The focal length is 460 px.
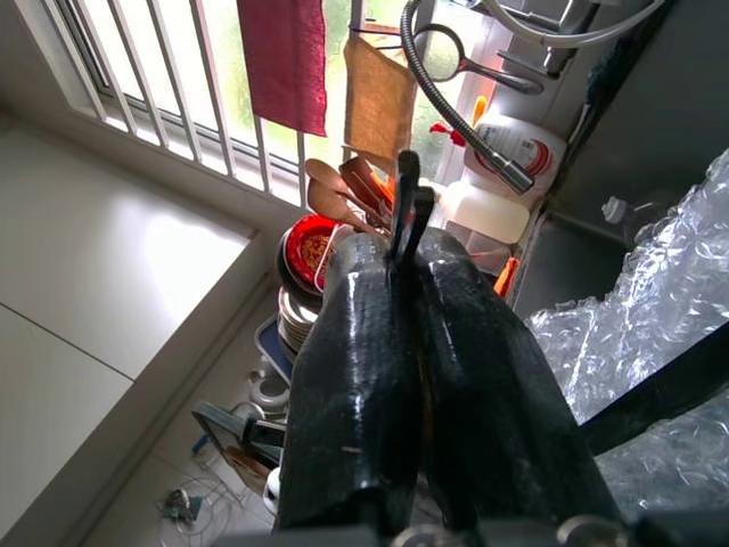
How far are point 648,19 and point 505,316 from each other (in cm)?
52.1

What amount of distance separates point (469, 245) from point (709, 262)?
696mm

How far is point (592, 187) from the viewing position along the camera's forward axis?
1.956 feet

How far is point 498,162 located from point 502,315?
0.450 meters

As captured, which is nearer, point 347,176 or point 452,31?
point 452,31

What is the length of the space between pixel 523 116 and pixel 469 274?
25.50 inches

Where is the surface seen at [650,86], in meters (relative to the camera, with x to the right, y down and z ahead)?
(0.308, -0.190, 0.481)

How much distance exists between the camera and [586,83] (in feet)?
1.816

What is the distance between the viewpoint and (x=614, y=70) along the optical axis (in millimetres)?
493

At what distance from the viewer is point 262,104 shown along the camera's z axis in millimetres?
1049

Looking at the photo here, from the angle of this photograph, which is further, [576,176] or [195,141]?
[195,141]

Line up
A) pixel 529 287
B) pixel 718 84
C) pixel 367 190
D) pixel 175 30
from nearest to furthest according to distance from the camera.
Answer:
pixel 718 84 < pixel 529 287 < pixel 367 190 < pixel 175 30

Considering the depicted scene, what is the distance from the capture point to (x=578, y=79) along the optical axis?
557 millimetres

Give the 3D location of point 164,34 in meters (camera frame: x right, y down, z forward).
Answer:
(-0.501, -0.589, 1.171)

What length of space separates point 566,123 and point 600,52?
12.0cm

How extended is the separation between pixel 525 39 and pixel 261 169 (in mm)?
957

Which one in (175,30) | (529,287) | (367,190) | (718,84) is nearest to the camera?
(718,84)

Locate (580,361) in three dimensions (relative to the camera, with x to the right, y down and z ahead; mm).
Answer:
(67, 30, 139)

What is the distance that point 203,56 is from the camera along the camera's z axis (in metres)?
1.144

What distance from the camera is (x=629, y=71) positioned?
485mm

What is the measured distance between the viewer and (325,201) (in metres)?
0.877

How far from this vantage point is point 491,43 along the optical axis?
1.954 feet

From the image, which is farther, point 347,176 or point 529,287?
point 347,176
